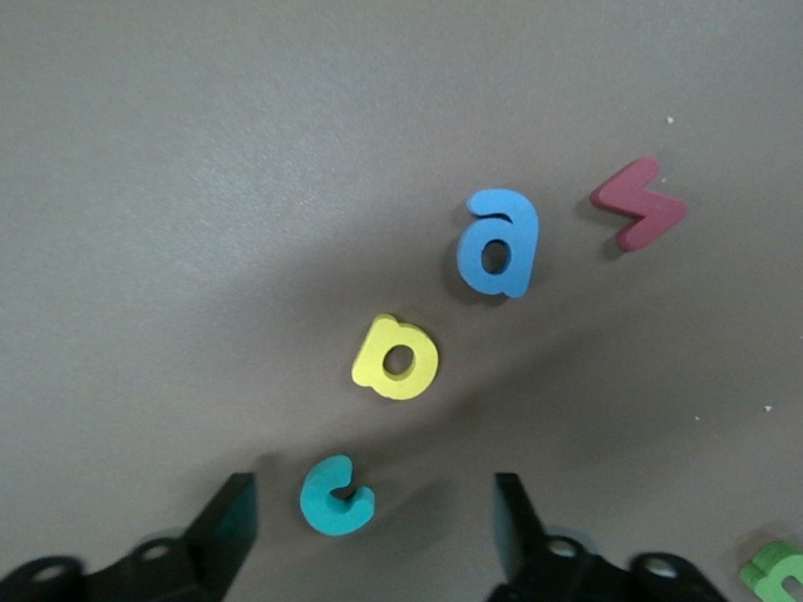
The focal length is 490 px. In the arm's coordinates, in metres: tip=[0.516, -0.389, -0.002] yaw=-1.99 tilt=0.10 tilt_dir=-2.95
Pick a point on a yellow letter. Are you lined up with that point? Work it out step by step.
Yellow letter: at (389, 332)
Spot straight below the gripper: (374, 478)
Gap right in the image ~ 0.006 m
Gap up in the image ~ 0.054 m
Image right, in the arm's axes = (cos(yaw), sin(yaw)) = (cos(-1.99), sin(-1.99)) = (-0.407, -0.913)
Image up, in the arm's axes = (-sin(yaw), cos(yaw)) = (0.913, -0.407)
Move = gap right * image right + gap up * image up = 0.006 * (-0.407, -0.913) + 0.054 * (0.913, -0.407) = (0.047, -0.027) m
Target = tip + move = (0.516, -0.389) + (0.047, -0.027) = (0.563, -0.416) m
Length of the move = sqrt(0.047**2 + (-0.027)**2) = 0.054 m
Lined up (within 0.02 m)? 0.054 >= 0.02, so no
